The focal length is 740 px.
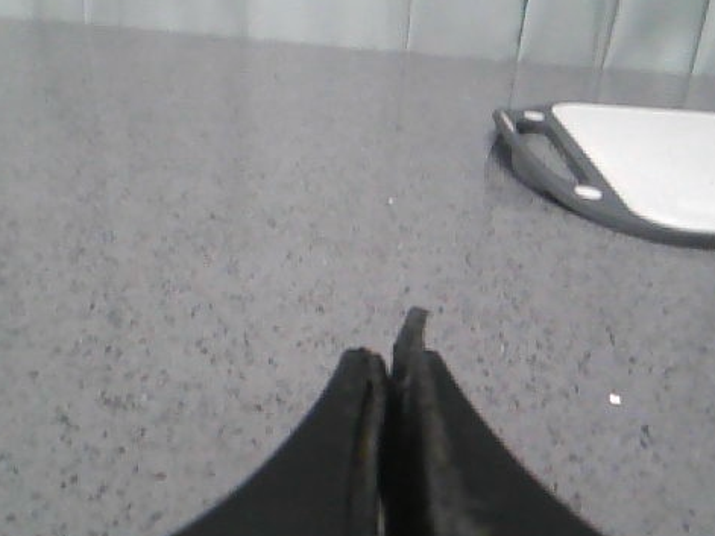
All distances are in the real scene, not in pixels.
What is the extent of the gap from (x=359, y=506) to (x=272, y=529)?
0.036ft

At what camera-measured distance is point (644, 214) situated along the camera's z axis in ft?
1.283

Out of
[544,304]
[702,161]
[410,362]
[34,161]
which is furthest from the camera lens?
[702,161]

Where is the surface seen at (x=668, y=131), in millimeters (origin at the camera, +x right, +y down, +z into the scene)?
(232, -102, 542)

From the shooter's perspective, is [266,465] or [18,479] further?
[18,479]

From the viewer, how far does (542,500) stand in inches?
3.07

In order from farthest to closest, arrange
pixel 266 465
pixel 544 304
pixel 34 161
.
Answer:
pixel 34 161 > pixel 544 304 > pixel 266 465

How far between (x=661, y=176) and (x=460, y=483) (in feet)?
1.365

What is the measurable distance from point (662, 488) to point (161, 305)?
189mm

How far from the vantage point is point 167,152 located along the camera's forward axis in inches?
17.49

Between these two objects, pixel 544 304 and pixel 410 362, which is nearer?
pixel 410 362

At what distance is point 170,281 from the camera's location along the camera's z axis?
1.025 feet

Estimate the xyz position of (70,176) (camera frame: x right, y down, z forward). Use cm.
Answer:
(-15.1, -4.8, 40.2)

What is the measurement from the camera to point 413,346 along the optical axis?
4.74 inches

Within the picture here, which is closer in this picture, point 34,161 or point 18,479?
point 18,479

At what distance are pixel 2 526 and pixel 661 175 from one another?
0.395 metres

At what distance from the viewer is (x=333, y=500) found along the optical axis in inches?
2.99

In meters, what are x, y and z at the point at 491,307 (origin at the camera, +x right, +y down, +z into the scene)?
(0.056, 0.017, 0.310)

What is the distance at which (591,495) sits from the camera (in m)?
0.218

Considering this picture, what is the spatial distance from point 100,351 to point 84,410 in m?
0.032

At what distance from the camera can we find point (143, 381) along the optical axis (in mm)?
253

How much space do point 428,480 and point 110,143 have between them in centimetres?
41.1

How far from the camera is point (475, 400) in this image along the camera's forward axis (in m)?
0.255
